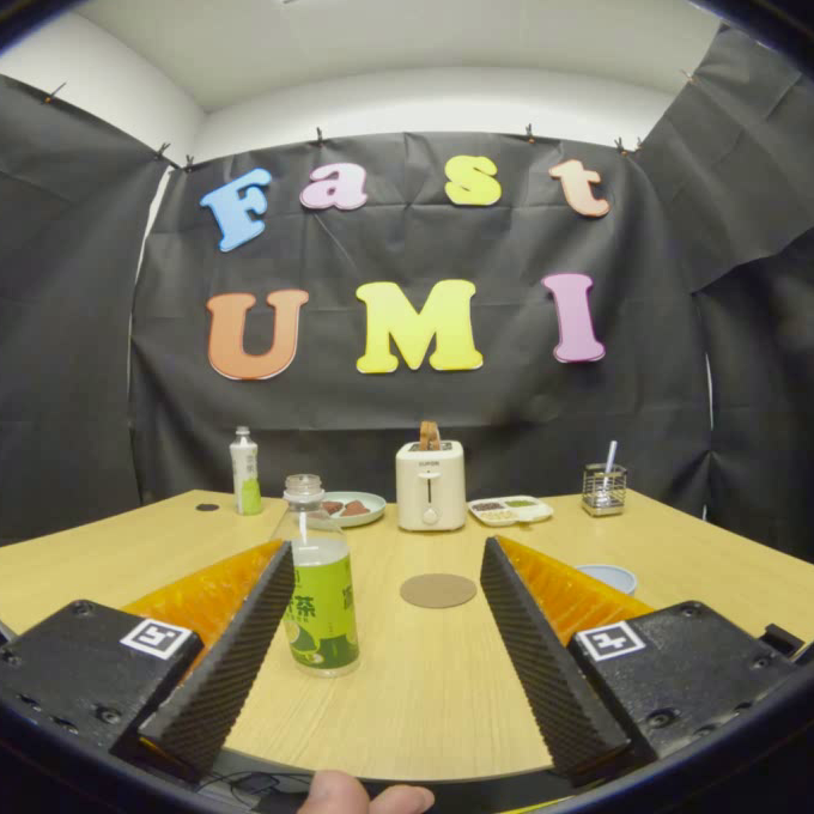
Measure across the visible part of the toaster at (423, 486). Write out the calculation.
Physical size ~ 11.6 cm
Edges: (396, 487), (464, 485)
Size in pixels = sqrt((464 - 396)**2 + (487 - 485)**2) = 68 px
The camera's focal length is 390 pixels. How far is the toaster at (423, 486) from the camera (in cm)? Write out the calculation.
Distance from the camera = focal length * physical size / size in pixels = 390 * 11.6 / 68 = 66.5 cm
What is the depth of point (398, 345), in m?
1.008
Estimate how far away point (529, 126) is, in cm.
104.3
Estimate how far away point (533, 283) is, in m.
1.007
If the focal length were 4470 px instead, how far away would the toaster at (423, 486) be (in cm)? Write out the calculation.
Distance from the camera = focal length * physical size / size in pixels = 4470 * 11.6 / 68 = 762.5 cm
